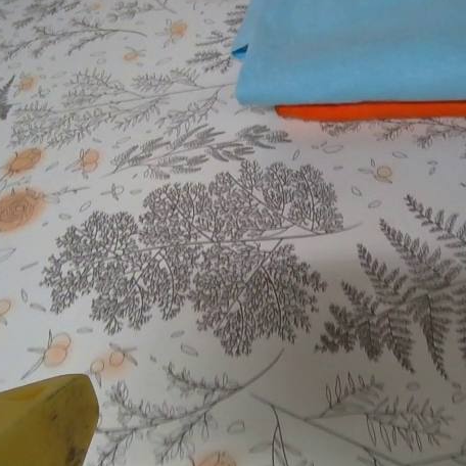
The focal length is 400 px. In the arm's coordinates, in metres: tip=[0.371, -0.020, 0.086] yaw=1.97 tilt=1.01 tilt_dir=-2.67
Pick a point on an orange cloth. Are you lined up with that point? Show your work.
Orange cloth: at (419, 108)
Going straight down, the gripper lands at: (314, 430)
Error right in the picture ~ 0.067 m
Error up in the picture ~ 0.155 m
Picture right, in the arm's axes = (cos(yaw), sin(yaw)) = (cos(1.97), sin(1.97)) = (-0.389, 0.921)
Picture up, in the arm's axes = (-sin(yaw), cos(yaw)) = (-0.921, -0.389)
Move = error right * picture right + error up * picture up = 0.067 * (-0.389, 0.921) + 0.155 * (-0.921, -0.389) = (-0.169, 0.001) m
New position = tip + move = (0.371, -0.020) + (-0.169, 0.001) = (0.202, -0.019) m
Length of the move = sqrt((-0.169)**2 + 0.001**2) = 0.169 m
Lined up (within 0.02 m)? 0.169 >= 0.02, so no
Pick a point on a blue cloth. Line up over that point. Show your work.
Blue cloth: at (419, 44)
Going straight down, the gripper lands at: (314, 430)
Error right in the picture ~ 0.063 m
Error up in the picture ~ 0.162 m
Picture right, in the arm's axes = (cos(yaw), sin(yaw)) = (cos(1.97), sin(1.97)) = (-0.389, 0.921)
Picture up, in the arm's axes = (-sin(yaw), cos(yaw)) = (-0.921, -0.389)
Move = error right * picture right + error up * picture up = 0.063 * (-0.389, 0.921) + 0.162 * (-0.921, -0.389) = (-0.174, -0.005) m
New position = tip + move = (0.371, -0.020) + (-0.174, -0.005) = (0.197, -0.025) m
Length of the move = sqrt((-0.174)**2 + (-0.005)**2) = 0.174 m
Lined up before moving (within 0.02 m)? 0.174 >= 0.02, so no
